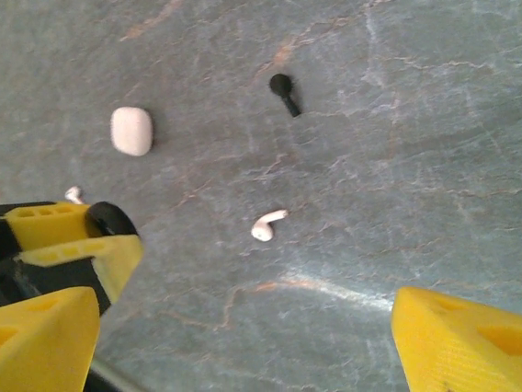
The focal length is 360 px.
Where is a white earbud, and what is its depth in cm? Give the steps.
Pixel: (262, 230)
Edges: (257, 239), (276, 211)
Span in the image = sqrt((276 - 257)**2 + (239 - 211)**2) = 34 px
Real span ~ 2.7 cm
Depth = focal length * real span / span in the image = 360 * 2.7 / 34 = 28.6 cm
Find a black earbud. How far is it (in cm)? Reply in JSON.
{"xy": [284, 93], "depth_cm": 24.8}
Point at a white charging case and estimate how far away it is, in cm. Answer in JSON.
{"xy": [132, 130], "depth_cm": 33.0}
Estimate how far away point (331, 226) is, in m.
0.25
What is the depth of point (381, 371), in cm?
24.3
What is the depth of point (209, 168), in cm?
30.8
